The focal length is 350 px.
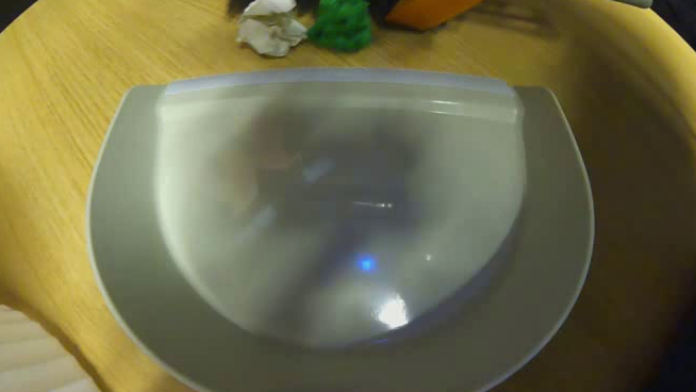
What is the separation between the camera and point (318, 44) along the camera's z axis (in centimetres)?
29.0

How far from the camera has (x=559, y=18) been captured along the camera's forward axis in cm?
32.6

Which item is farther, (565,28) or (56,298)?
(565,28)

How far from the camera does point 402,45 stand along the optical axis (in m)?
0.296

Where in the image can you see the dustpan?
(337, 239)

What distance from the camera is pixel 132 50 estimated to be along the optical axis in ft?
0.917

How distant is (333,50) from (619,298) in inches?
15.80

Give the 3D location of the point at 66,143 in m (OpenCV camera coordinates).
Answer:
(-0.294, -0.074, 0.260)

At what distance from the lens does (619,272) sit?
25.5 cm

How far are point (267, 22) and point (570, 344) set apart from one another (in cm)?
44.4

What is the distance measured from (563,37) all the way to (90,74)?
559 millimetres

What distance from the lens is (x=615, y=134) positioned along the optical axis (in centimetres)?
28.7

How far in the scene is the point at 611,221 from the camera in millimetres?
266

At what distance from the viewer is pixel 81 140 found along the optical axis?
0.262 meters

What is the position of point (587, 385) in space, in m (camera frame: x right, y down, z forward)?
(0.258, 0.213, 0.231)

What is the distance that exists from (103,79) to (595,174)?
52.4 centimetres
